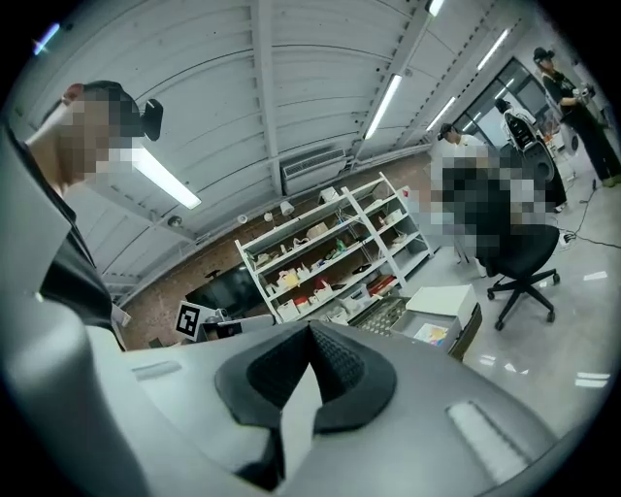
[INFO] the spot at pixel <194, 254>-the spot at pixel <398, 276> closer to camera: the spot at pixel <398, 276>
[INFO] the spot at pixel <427, 237> depth estimate: 2.51 metres
[INFO] sensor-to-spot at pixel <321, 176> distance: 2.80 metres
[INFO] estimated depth of the spot at pixel <413, 200>: 2.65 metres
[INFO] direct distance the spot at pixel <441, 241>–the spot at pixel <321, 176>: 2.96 metres
[INFO] the spot at pixel <305, 221> depth from viewpoint: 2.54 metres
[INFO] the spot at pixel <441, 241> z distance from camera: 2.58 metres
[INFO] the spot at pixel <427, 237> → the spot at pixel <194, 254> length: 4.73 metres
